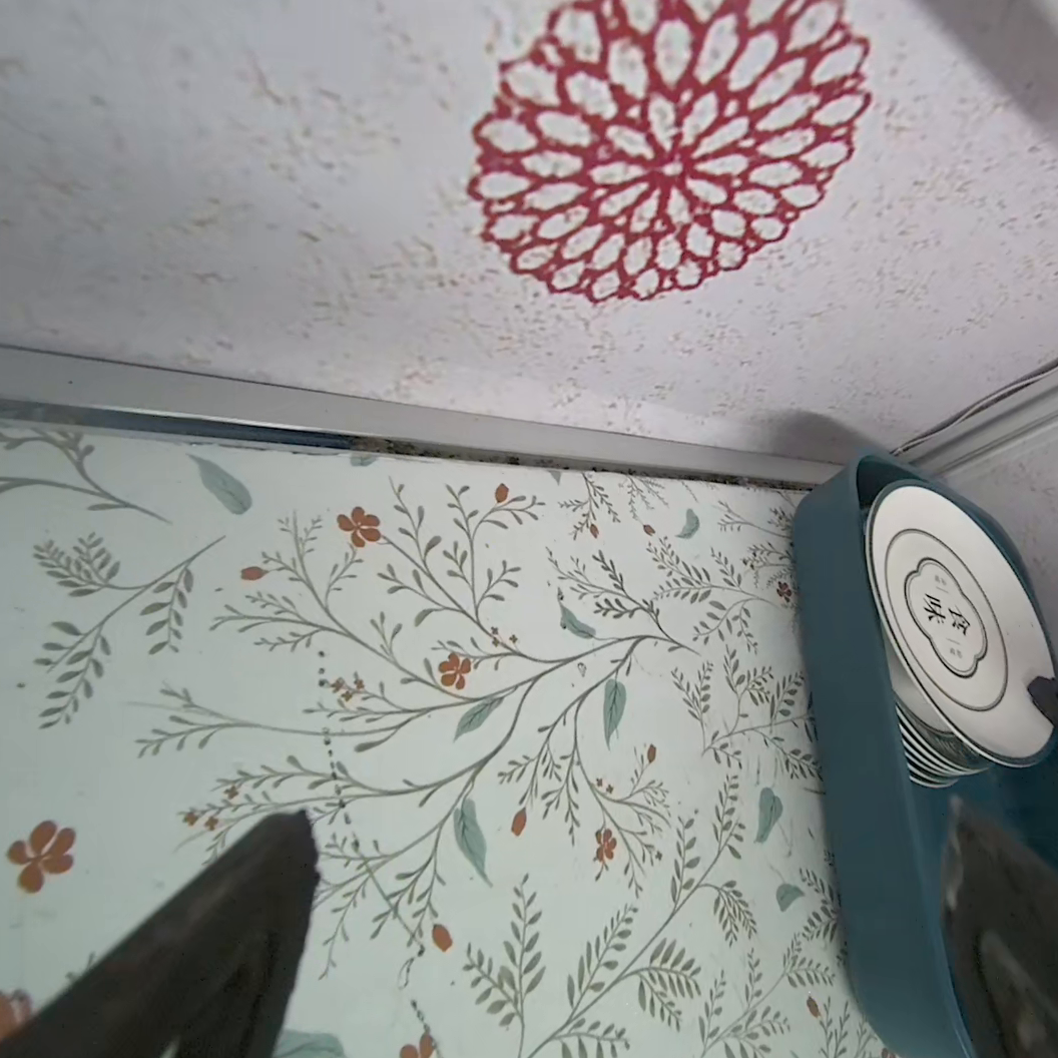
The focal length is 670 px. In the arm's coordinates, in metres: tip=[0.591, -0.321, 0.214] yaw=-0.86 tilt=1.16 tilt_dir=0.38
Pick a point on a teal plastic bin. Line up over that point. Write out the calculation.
Teal plastic bin: pixel (886, 815)
Where the gripper would land: (263, 910)
Gap right in the picture ≈ 0.292 m
Gap up in the picture ≈ 0.042 m
Picture right, in the arm's axes = (cos(yaw), sin(yaw)) = (cos(-0.86), sin(-0.86)) = (0.652, -0.758)
Picture up, in the arm's axes = (-sin(yaw), cos(yaw)) = (0.758, 0.652)
Move = gap right × picture right + gap up × picture up = 0.292 × (0.652, -0.758) + 0.042 × (0.758, 0.652) = (0.222, -0.194) m
New position = tip + move = (0.591, -0.321) + (0.222, -0.194) = (0.813, -0.515) m
Distance to move = √(0.222² + (-0.194)²) = 0.295 m
Already lined up (within 0.02 m)? 0.295 ≥ 0.02, so no
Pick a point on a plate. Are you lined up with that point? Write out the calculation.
Plate: pixel (953, 598)
Where the gripper would land: (263, 910)
Gap right in the picture ≈ 0.383 m
Gap up in the picture ≈ 0.173 m
Picture right, in the arm's axes = (cos(yaw), sin(yaw)) = (cos(-0.86), sin(-0.86)) = (0.652, -0.758)
Picture up, in the arm's axes = (-sin(yaw), cos(yaw)) = (0.758, 0.652)
Move = gap right × picture right + gap up × picture up = 0.383 × (0.652, -0.758) + 0.173 × (0.758, 0.652) = (0.381, -0.178) m
New position = tip + move = (0.591, -0.321) + (0.381, -0.178) = (0.972, -0.499) m
Distance to move = √(0.381² + (-0.178)²) = 0.421 m
Lined up (within 0.02 m)? 0.421 ≥ 0.02, so no
